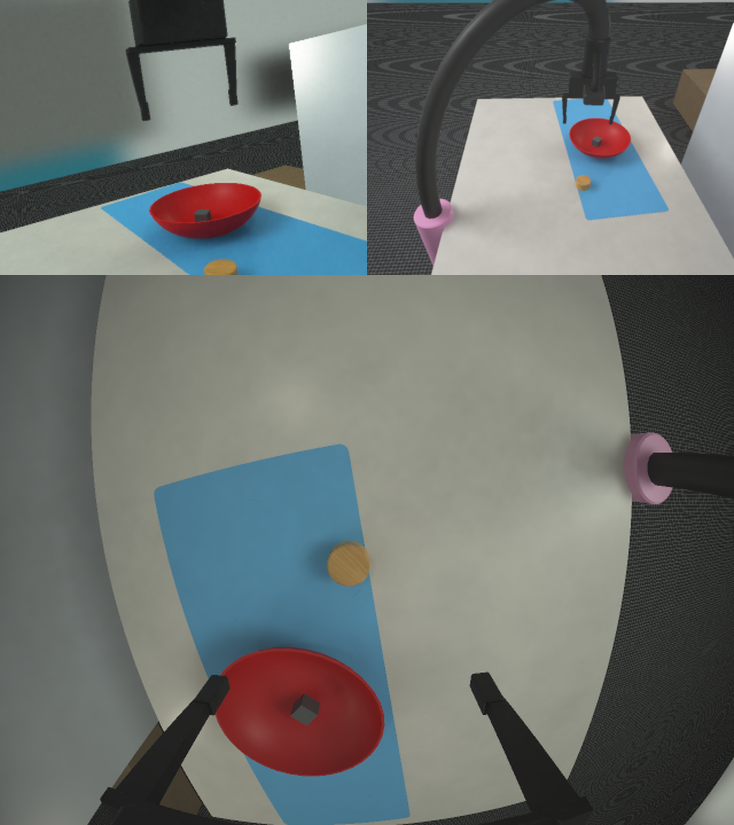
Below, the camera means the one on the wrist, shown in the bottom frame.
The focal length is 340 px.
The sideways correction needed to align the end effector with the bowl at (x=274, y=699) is 10.2 cm left.
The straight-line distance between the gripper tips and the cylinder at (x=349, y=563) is 18.9 cm.
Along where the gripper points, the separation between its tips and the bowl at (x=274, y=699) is 20.7 cm.
